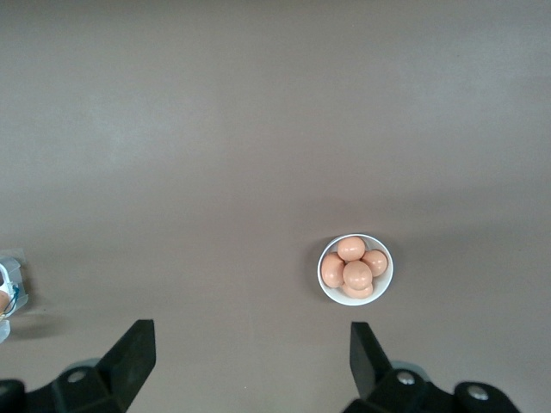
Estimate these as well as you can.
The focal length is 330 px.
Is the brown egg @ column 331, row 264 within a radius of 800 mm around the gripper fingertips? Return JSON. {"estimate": true}
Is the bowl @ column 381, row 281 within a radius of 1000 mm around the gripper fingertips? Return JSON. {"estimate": true}
